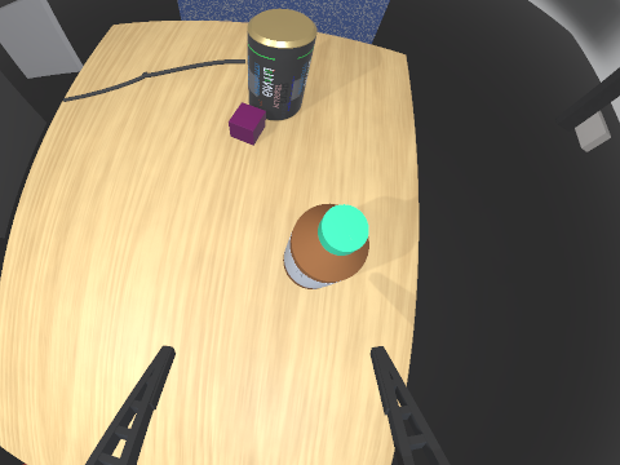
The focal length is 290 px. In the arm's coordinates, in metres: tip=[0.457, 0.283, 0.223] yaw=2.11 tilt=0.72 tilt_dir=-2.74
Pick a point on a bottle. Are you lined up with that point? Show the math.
Bottle: at (335, 238)
Going straight down, the gripper lands at: (265, 327)
Offset right in the image ≈ 0.040 m
Offset up in the image ≈ 0.060 m
Image right, in the arm's axes = (cos(yaw), sin(yaw)) = (cos(2.11), sin(2.11)) = (-0.513, 0.858)
Image up, in the arm's axes = (-sin(yaw), cos(yaw)) = (-0.858, -0.513)
Move = offset right · image right + offset up · image up = 0.040 · (-0.513, 0.858) + 0.060 · (-0.858, -0.513) = (-0.072, 0.004) m
Goal = tip + move = (0.457, 0.283) + (-0.072, 0.004) = (0.385, 0.287) m
Distance to move = √((-0.072)² + 0.004²) = 0.072 m
Lined up (within 0.02 m)? 0.072 ≥ 0.02, so no
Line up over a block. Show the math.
Block: at (247, 123)
Going straight down, the gripper lands at: (265, 327)
Offset right in the image ≈ -0.024 m
Offset up in the image ≈ 0.208 m
Image right, in the arm's axes = (cos(yaw), sin(yaw)) = (cos(2.11), sin(2.11)) = (-0.513, 0.858)
Image up, in the arm's axes = (-sin(yaw), cos(yaw)) = (-0.858, -0.513)
Move = offset right · image right + offset up · image up = -0.024 · (-0.513, 0.858) + 0.208 · (-0.858, -0.513) = (-0.166, -0.127) m
Goal = tip + move = (0.457, 0.283) + (-0.166, -0.127) = (0.291, 0.156) m
Distance to move = √((-0.166)² + (-0.127)²) = 0.209 m
Lined up to begin with (within 0.02 m)? 0.209 ≥ 0.02, so no
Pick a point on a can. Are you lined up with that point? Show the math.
Can: at (279, 61)
Going straight down, the gripper lands at: (265, 327)
Offset right in the image ≈ 0.006 m
Offset up in the image ≈ 0.231 m
Image right, in the arm's axes = (cos(yaw), sin(yaw)) = (cos(2.11), sin(2.11)) = (-0.513, 0.858)
Image up, in the arm's axes = (-sin(yaw), cos(yaw)) = (-0.858, -0.513)
Move = offset right · image right + offset up · image up = 0.006 · (-0.513, 0.858) + 0.231 · (-0.858, -0.513) = (-0.201, -0.113) m
Goal = tip + move = (0.457, 0.283) + (-0.201, -0.113) = (0.256, 0.170) m
Distance to move = √((-0.201)² + (-0.113)²) = 0.231 m
Lined up (within 0.02 m)? 0.231 ≥ 0.02, so no
